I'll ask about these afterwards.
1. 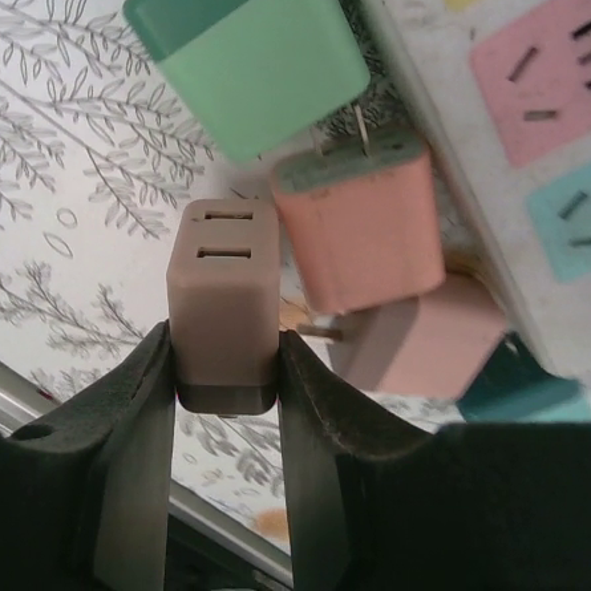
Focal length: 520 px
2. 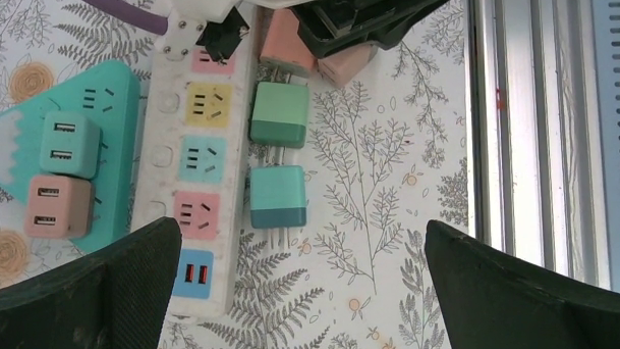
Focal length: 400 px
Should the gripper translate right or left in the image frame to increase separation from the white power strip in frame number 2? right
